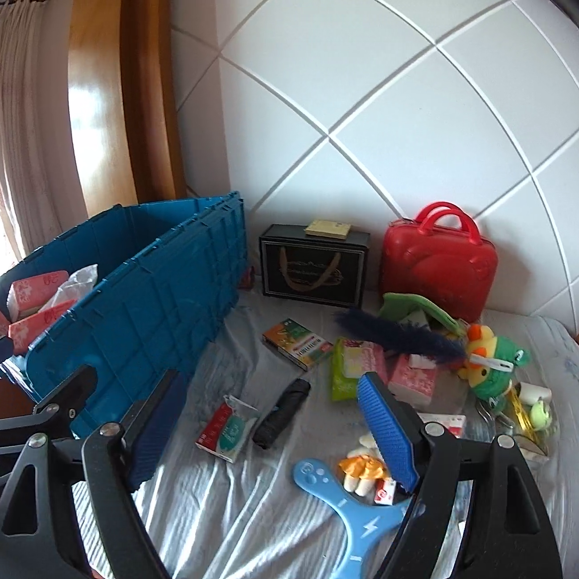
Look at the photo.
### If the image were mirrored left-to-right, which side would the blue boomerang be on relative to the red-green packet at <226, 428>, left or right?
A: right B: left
B

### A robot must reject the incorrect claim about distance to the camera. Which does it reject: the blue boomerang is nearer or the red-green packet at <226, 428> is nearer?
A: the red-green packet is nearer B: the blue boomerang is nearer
A

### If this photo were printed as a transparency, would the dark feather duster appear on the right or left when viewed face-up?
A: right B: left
A

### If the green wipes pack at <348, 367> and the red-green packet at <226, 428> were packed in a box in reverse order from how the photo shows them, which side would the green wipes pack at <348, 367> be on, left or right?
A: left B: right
A

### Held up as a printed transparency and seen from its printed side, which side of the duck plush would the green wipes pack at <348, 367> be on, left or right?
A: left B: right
A

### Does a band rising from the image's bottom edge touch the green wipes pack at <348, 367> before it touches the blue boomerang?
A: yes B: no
B

